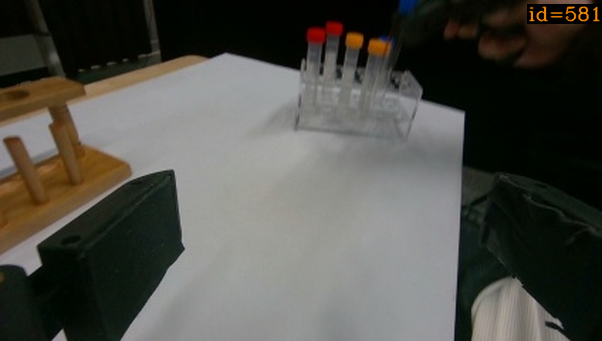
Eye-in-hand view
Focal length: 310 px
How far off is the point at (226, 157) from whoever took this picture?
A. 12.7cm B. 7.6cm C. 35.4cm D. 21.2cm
C

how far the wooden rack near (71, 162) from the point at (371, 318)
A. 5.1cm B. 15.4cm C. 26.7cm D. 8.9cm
C

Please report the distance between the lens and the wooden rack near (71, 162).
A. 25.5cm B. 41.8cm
A

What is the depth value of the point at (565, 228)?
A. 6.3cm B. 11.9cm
A

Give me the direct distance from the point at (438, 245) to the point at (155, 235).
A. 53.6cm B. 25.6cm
B

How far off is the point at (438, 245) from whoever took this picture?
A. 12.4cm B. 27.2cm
B

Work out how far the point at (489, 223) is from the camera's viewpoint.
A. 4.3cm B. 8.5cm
B

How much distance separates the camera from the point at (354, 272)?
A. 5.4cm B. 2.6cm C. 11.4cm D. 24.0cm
D

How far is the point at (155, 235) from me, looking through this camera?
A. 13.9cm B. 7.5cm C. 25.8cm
B

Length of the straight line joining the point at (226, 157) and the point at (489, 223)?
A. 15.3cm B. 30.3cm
B

